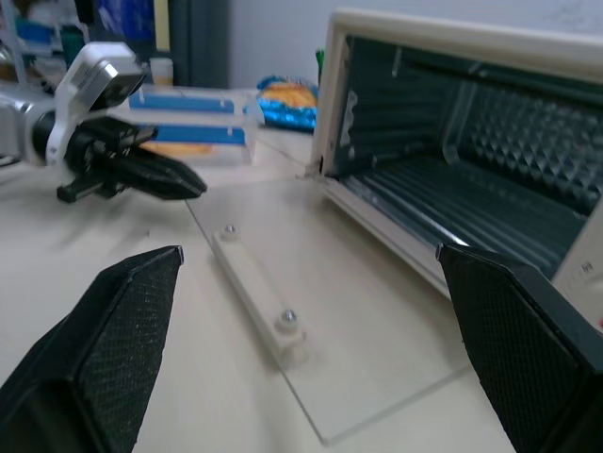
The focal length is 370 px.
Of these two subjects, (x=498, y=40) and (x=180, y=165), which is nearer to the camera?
(x=498, y=40)

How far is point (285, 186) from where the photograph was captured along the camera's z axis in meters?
0.453

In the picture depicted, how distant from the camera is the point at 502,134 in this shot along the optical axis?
43.3 cm

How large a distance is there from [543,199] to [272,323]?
1.092 ft

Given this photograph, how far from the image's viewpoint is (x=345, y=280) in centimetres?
29.8

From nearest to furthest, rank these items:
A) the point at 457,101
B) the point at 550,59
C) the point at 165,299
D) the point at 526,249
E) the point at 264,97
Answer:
the point at 165,299 → the point at 550,59 → the point at 526,249 → the point at 457,101 → the point at 264,97

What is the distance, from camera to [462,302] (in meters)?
0.089

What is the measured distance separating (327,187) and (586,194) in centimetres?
25.9

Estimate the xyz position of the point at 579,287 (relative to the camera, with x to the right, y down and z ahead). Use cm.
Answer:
(15.8, 3.5, 20.5)

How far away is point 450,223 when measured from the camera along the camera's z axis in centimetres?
34.1

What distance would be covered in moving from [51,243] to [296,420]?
0.253 metres

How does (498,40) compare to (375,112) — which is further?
(375,112)

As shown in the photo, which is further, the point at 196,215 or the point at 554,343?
the point at 196,215

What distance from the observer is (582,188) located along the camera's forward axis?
372 millimetres

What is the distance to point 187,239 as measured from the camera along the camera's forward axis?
332 millimetres

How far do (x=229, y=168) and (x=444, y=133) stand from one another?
0.281 m

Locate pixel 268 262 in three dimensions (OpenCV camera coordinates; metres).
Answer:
(-0.023, 0.032, 0.312)

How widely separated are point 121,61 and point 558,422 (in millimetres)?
346

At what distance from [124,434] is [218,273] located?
9.21 inches

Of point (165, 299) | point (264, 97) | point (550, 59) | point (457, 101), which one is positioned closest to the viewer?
point (165, 299)

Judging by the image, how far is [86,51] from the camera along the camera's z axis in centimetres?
28.9

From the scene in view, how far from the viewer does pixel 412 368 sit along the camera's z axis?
0.229 metres

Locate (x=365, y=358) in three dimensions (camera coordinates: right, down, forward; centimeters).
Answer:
(4.3, 8.4, 23.3)
